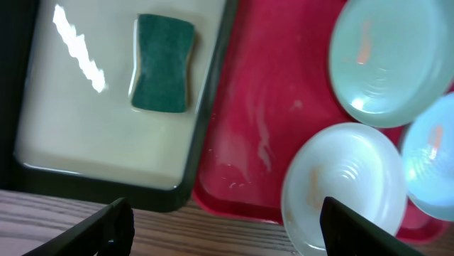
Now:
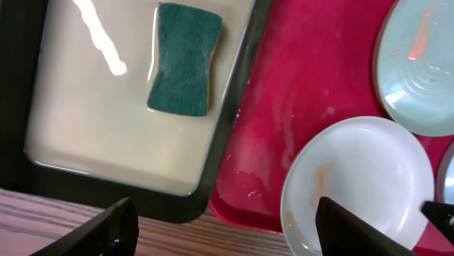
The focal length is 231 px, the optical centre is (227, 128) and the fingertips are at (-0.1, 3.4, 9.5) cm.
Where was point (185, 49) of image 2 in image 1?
[163, 53]
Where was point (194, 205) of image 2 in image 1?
[179, 197]
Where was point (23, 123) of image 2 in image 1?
[12, 127]
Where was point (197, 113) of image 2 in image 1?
[177, 109]
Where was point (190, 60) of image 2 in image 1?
[168, 63]
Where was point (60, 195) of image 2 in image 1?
[51, 193]
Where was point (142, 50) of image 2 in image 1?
[125, 57]
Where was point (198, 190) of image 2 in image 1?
[183, 183]
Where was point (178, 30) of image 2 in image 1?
[156, 37]
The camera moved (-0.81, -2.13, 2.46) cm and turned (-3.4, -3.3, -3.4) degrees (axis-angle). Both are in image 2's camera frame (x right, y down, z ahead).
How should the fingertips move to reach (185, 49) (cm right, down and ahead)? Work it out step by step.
Same point in image 1: (163, 53)
Lens distortion: small
Corrected for the turn = (163, 53) rotated by (3.4, 3.3, 3.4) degrees = (181, 35)
Parallax in y = 35 - 49 = -14 px
Pixels from centre = 35 - 128 = -93 px
Depth = (focal length * move down - pixels from centre * move ahead) / parallax = (231 * (-2.13) - (-93) * 2.46) / (-14) = (-492.03 - (-228.78)) / (-14) = -263.25 / (-14) = 18.8 cm
Right of the camera = (x - centre x) * depth / focal length = (185 - 227) * 18.8 / 231 = -3.4 cm
Down from the camera = (y - centre y) * depth / focal length = (49 - 128) * 18.8 / 231 = -6.4 cm
Offset = (right, down, depth) - fingertips = (-3.4, -6.4, 18.8) - (-0.1, 3.4, 9.5) = (-3.3, -9.8, 9.3) cm
If I closed now, would that point be between the fingertips? no
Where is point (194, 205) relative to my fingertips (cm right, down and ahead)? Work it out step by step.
Same point in image 1: (179, 197)
Lens distortion: small
Corrected for the turn = (179, 197) rotated by (3.4, 3.3, 3.4) degrees = (190, 179)
Parallax in y = 179 - 205 = -26 px
Pixels from centre = 179 - 128 = 51 px
Depth = (focal length * move down - pixels from centre * move ahead) / parallax = (231 * (-2.13) - 51 * 2.46) / (-26) = (-492.03 - 125.46) / (-26) = -617.49 / (-26) = 23.7 cm
Right of the camera = (x - centre x) * depth / focal length = (194 - 227) * 23.7 / 231 = -3.4 cm
Down from the camera = (y - centre y) * depth / focal length = (205 - 128) * 23.7 / 231 = 7.9 cm
Offset = (right, down, depth) - fingertips = (-3.4, 7.9, 23.7) - (-0.1, 3.4, 9.5) = (-3.3, 4.5, 14.2) cm
If I closed now, would that point be between the fingertips? no
